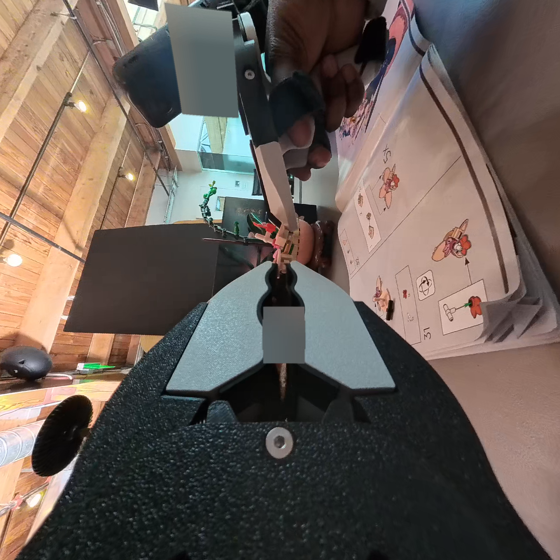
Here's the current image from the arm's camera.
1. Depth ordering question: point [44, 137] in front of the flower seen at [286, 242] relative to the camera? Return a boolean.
False
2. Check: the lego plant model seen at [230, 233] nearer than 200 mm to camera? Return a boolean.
False
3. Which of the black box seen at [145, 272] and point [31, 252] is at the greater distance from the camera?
Point [31, 252].
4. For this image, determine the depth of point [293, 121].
146 mm.
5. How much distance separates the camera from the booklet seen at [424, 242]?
152 mm.
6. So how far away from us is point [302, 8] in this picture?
144 mm.
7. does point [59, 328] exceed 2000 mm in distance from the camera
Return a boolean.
True
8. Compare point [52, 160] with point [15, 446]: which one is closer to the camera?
Point [15, 446].
